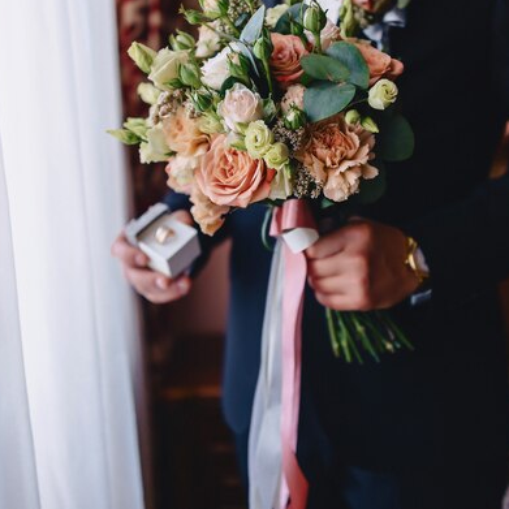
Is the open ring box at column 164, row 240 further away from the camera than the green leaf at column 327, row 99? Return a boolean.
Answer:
True
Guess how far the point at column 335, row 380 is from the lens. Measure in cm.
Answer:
Approximately 101.6 cm.
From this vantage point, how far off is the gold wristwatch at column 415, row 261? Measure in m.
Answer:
Approximately 0.946 m.
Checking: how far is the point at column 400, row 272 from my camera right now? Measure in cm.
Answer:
Approximately 93.3 cm.
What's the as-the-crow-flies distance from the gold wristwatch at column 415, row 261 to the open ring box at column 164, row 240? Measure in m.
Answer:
Approximately 0.241 m.
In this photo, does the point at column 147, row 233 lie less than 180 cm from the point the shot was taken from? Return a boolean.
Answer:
True
